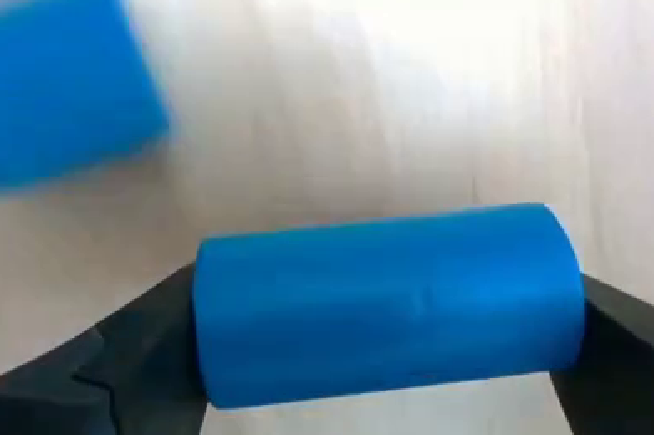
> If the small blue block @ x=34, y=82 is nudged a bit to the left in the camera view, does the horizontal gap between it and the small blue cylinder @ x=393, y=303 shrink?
No
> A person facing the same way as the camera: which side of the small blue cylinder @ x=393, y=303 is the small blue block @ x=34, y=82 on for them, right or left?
Left
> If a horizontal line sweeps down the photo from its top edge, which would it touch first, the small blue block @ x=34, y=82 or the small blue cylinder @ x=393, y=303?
The small blue block
